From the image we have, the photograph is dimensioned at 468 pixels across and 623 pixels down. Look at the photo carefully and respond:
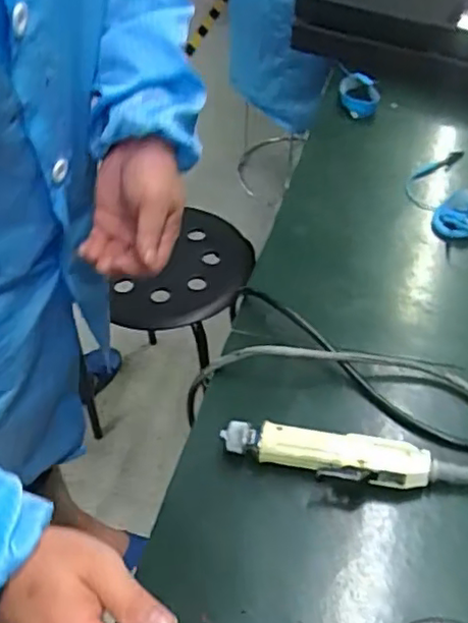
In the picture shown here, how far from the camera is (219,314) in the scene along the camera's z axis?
3.570 feet

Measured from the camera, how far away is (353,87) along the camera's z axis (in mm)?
927

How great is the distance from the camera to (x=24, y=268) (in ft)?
2.198

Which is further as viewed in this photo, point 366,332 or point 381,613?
point 366,332

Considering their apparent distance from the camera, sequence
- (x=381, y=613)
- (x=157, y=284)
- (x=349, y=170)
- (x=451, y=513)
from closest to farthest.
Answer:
(x=381, y=613) → (x=451, y=513) → (x=349, y=170) → (x=157, y=284)

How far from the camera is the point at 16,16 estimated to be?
0.488m

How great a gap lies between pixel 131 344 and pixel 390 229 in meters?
0.953

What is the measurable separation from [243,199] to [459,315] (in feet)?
4.779

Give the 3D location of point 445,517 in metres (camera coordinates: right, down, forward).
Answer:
(0.175, 0.171, 0.513)

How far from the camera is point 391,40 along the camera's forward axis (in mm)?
912

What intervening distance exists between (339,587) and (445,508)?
0.382 feet

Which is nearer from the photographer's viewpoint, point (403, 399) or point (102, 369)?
point (403, 399)

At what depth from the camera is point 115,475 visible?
140.2 centimetres

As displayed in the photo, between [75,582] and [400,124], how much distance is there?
72.5 cm

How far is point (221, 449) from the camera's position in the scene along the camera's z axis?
0.566 m

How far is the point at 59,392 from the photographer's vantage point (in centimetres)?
82.5

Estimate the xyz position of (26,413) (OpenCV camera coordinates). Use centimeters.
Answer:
(-24.4, 12.2, 77.3)

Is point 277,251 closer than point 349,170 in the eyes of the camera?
Yes

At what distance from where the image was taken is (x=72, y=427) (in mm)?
891

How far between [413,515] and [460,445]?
0.256 ft

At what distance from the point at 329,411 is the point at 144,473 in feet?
2.936

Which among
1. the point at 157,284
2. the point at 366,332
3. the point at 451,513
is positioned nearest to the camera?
the point at 451,513

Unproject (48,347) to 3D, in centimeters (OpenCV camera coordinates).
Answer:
(-21.4, 4.4, 76.7)
